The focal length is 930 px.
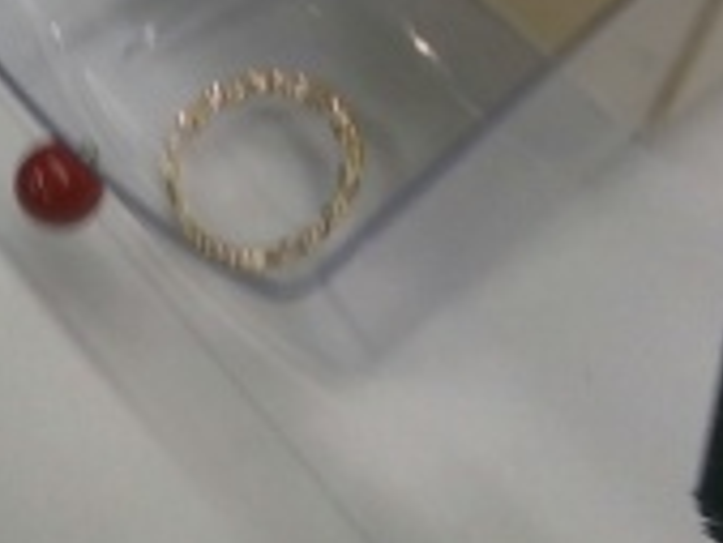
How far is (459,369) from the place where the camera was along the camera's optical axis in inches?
7.42

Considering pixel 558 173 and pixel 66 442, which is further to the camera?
pixel 558 173

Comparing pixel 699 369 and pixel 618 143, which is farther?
pixel 618 143

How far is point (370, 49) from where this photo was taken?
0.223m

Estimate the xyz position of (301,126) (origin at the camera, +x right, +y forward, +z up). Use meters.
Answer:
(-0.014, 0.213, 0.033)

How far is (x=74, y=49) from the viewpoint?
22.3cm

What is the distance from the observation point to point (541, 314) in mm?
194

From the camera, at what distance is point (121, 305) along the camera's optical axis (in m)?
0.193

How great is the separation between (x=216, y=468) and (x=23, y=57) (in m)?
0.116

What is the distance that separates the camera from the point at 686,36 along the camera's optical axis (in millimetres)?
168

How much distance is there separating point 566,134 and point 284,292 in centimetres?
7.1

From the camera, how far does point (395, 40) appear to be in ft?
0.736

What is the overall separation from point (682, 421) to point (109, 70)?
14.6 centimetres

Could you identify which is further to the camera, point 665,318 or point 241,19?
point 241,19

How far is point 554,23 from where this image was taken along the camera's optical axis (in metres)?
0.211

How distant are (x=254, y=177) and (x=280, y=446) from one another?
2.42 inches

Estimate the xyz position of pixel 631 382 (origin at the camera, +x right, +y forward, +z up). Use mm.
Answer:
(50, 188, -21)

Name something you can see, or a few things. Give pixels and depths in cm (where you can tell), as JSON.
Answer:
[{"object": "red knob", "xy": [57, 185], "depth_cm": 16.6}, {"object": "gold bracelet", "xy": [263, 173]}]
